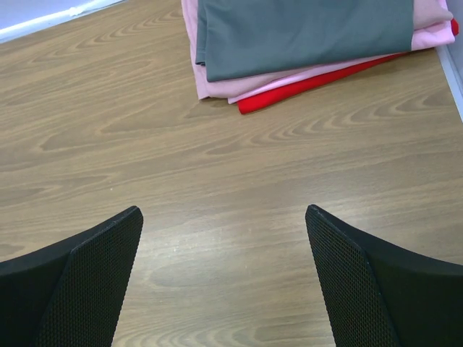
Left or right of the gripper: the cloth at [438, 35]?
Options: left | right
right
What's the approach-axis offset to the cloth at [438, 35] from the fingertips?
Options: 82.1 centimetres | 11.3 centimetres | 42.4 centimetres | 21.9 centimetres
21.9 centimetres
